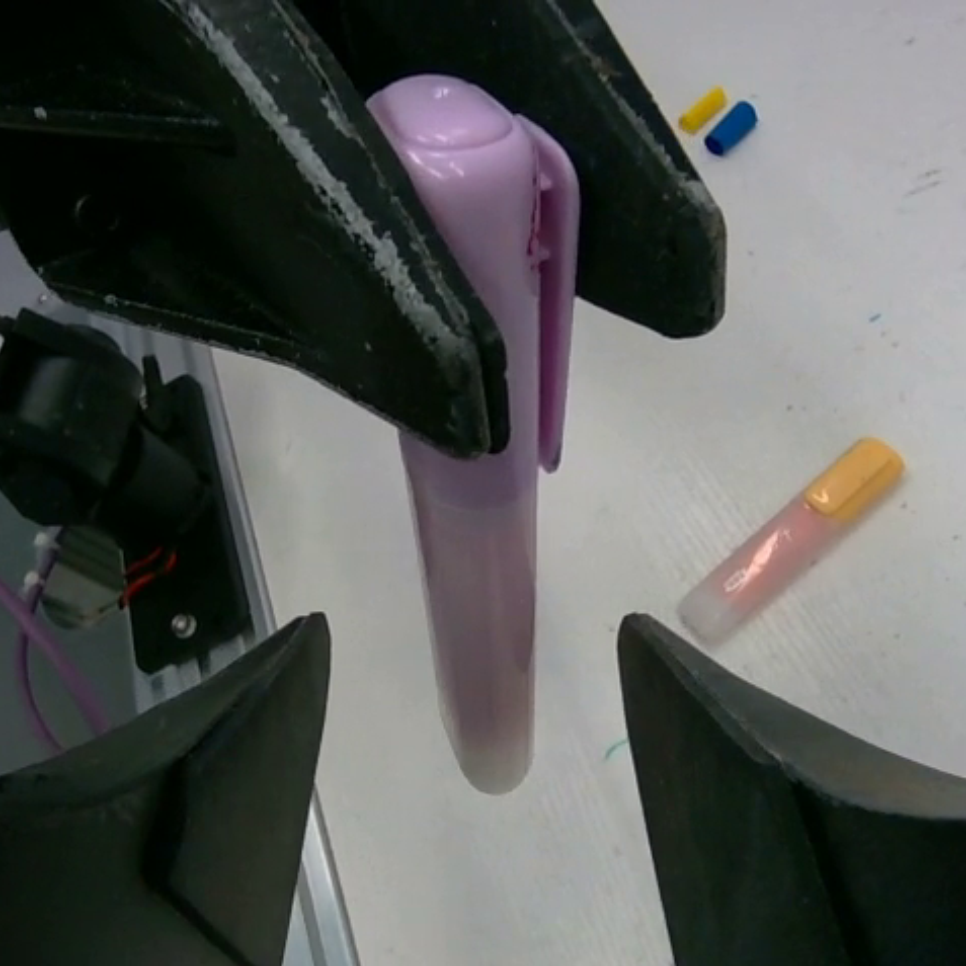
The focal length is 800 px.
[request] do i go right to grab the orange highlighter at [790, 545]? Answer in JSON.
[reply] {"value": true}
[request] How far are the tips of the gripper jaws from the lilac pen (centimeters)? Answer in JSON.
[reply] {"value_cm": 9.4}
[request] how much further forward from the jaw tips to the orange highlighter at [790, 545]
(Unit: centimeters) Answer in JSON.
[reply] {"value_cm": 12.4}
